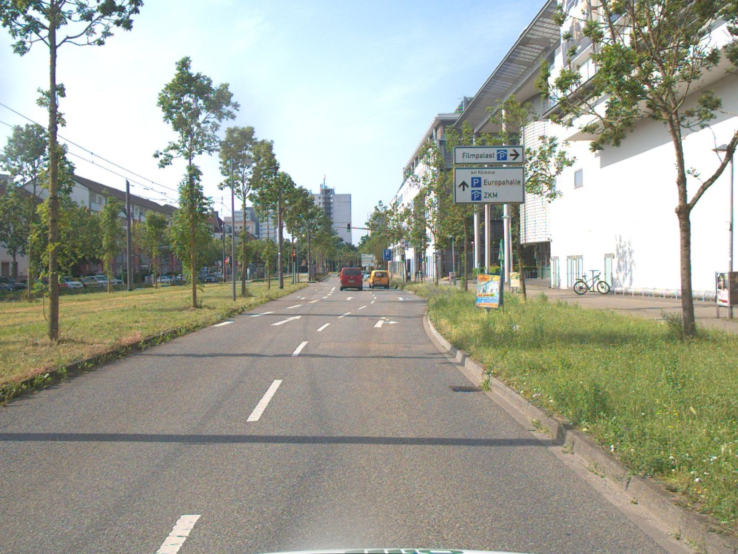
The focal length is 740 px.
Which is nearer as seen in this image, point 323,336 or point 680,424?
point 680,424

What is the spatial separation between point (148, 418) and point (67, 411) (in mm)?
1130

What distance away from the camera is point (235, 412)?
8.13 m

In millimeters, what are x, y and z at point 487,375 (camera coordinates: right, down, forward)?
(1676, 1324, 10519)

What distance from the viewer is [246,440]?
681 centimetres

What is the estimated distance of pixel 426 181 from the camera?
3768 centimetres

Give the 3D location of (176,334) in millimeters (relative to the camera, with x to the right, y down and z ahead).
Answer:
(-4508, 1280, 17417)

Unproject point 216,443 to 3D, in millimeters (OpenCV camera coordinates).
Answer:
(-1379, 1435, 6729)

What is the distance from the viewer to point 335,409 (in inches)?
332

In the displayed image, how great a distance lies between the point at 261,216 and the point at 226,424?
57.3 m

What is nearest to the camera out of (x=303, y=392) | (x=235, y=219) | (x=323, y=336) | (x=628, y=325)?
(x=303, y=392)

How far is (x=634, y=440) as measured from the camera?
224 inches

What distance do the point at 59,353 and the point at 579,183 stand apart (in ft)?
133

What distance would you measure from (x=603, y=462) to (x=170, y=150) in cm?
2229

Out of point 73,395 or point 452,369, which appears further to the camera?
point 452,369

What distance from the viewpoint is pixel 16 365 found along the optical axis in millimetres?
10790

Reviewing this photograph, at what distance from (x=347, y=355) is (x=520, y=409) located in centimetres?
575

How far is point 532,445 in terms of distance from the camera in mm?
6744

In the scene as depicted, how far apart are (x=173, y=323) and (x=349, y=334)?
4.50 m

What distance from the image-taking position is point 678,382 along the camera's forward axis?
8549mm

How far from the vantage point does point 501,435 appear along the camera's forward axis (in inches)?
281

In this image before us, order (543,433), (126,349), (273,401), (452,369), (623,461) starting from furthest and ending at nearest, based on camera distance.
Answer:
(126,349), (452,369), (273,401), (543,433), (623,461)
